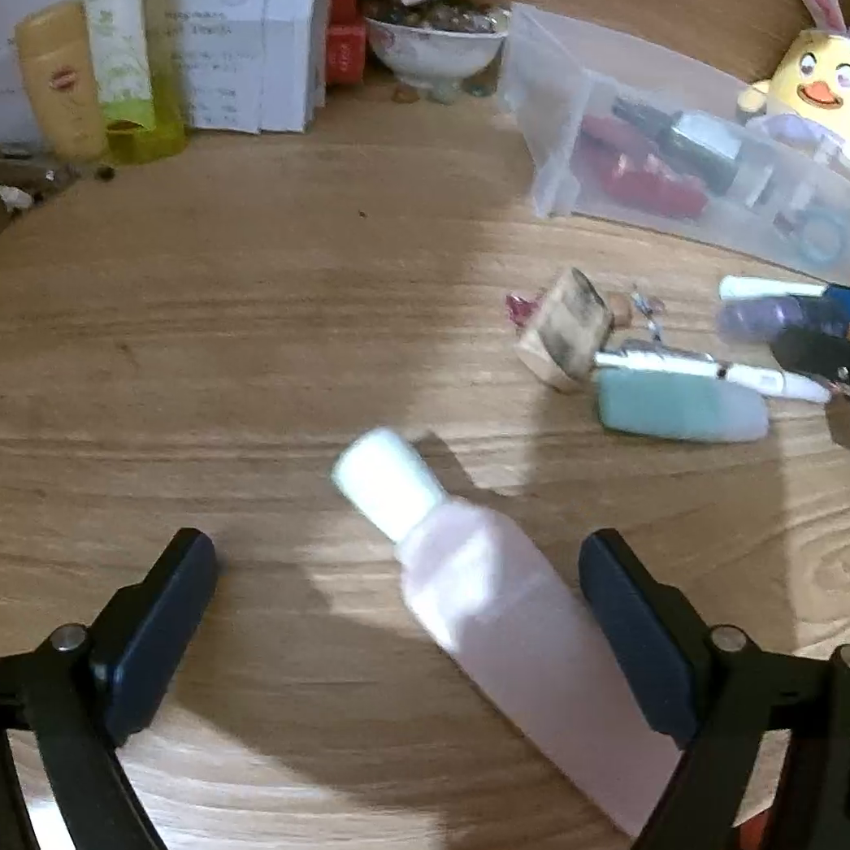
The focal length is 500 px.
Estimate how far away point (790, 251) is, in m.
0.222
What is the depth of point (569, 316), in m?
0.157
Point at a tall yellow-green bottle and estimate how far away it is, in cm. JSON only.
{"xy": [137, 84], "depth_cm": 19.4}
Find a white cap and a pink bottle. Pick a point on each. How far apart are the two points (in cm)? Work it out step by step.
White cap: pixel (386, 481), depth: about 11.9 cm
Pink bottle: pixel (480, 587), depth: about 10.8 cm
Difference across the image: about 3.2 cm
Depth difference = 11.9 - 10.8 = 1.1 cm
Straight-line distance = sqrt(difference across the image^2 + depth difference^2) = sqrt(3.2^2 + 1.1^2) = 3.4 cm
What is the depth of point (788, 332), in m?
0.168
